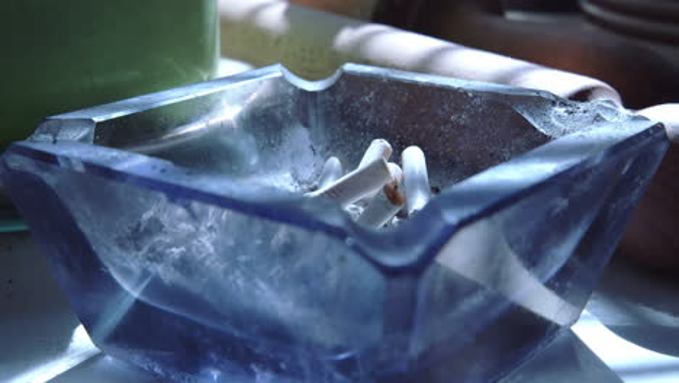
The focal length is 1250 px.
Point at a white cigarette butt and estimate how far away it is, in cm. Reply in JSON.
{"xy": [357, 183], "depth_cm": 36.2}
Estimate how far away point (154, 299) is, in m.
0.328
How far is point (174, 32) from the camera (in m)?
0.437
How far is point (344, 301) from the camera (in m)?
0.293
